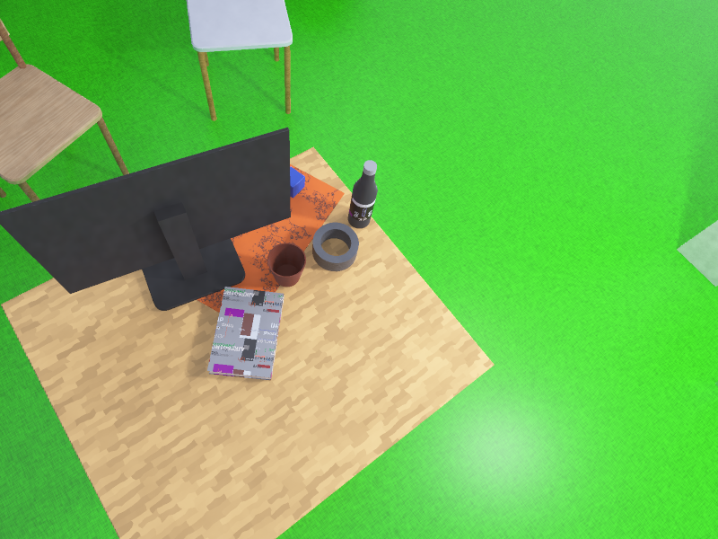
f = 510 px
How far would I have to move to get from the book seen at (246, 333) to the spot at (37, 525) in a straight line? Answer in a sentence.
The real-world distance between the book seen at (246, 333) and the spot at (37, 525) is approximately 4 feet.

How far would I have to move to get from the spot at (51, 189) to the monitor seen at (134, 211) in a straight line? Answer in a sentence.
The real-world distance between the spot at (51, 189) and the monitor seen at (134, 211) is approximately 6 feet.

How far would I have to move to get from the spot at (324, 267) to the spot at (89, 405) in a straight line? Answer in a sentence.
The real-world distance between the spot at (324, 267) and the spot at (89, 405) is approximately 2 feet.

